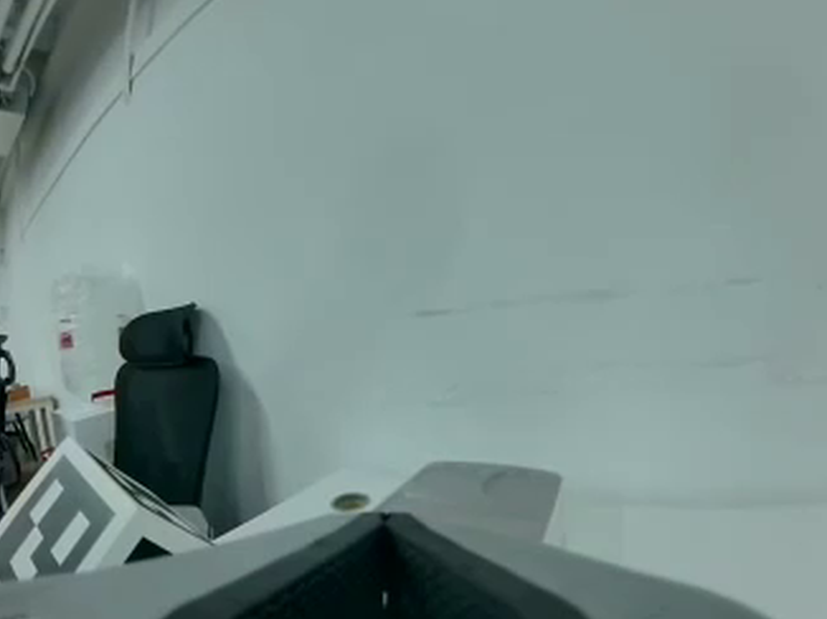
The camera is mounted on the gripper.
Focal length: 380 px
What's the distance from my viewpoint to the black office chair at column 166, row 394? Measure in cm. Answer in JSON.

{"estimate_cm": 93.7}

